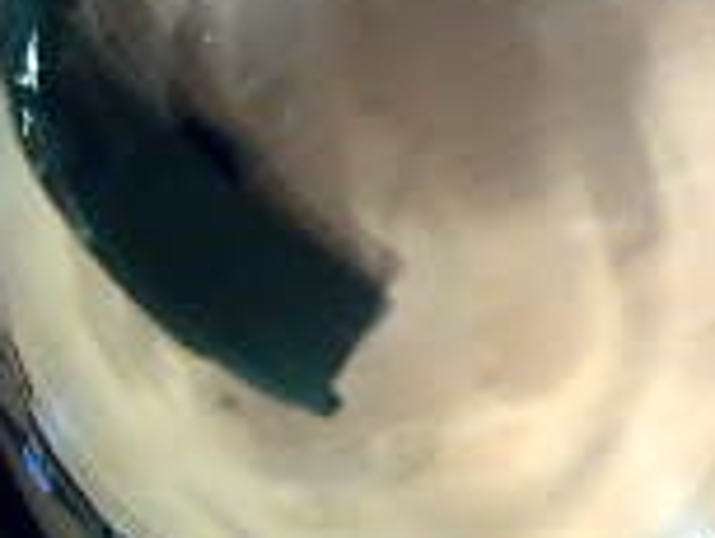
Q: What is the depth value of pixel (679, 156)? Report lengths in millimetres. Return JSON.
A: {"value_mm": 53}
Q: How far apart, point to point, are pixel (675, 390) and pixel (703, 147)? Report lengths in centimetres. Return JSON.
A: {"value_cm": 8.1}
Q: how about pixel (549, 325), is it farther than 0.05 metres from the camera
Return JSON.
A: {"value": true}
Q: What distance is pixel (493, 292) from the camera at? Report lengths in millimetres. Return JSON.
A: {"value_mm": 83}
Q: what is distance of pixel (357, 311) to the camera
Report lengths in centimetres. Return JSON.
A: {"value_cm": 8.6}
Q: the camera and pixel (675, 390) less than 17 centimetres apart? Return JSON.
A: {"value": true}
